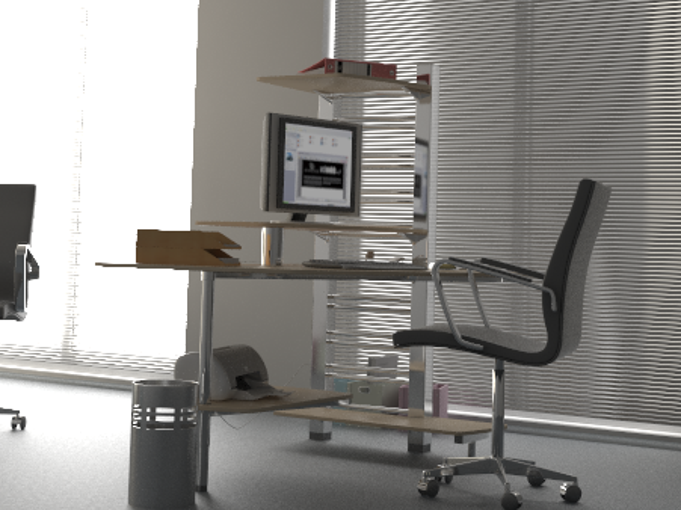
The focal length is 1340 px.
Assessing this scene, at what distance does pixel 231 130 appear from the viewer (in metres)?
6.99

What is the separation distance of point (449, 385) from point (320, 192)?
156cm

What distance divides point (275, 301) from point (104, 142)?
5.25ft

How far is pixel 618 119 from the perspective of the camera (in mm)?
5976

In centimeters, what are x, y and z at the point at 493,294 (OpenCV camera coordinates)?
(71, 18, 629)

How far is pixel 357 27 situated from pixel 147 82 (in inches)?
57.6

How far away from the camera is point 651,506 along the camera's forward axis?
445 centimetres

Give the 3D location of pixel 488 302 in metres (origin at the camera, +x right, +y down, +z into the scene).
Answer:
(0.69, 0.22, 6.30)

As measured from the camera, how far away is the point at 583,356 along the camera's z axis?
606cm

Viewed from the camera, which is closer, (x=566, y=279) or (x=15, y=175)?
(x=566, y=279)

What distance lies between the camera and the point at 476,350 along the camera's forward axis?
4347 millimetres

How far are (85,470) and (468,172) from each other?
2474 mm

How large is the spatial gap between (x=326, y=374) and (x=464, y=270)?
0.88 m

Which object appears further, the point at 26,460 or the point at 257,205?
the point at 257,205

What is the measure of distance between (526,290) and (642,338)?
58 cm

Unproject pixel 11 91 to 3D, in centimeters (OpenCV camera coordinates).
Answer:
(-198, -98, 795)

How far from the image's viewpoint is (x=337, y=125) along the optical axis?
17.3 ft

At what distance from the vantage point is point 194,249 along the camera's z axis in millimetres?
4465

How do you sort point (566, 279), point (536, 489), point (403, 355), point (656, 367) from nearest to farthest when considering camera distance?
point (566, 279)
point (536, 489)
point (656, 367)
point (403, 355)

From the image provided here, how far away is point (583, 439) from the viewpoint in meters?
5.96

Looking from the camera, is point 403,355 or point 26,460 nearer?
point 26,460

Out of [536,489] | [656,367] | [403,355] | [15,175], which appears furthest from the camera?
[15,175]

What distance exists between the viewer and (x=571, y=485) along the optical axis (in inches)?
176
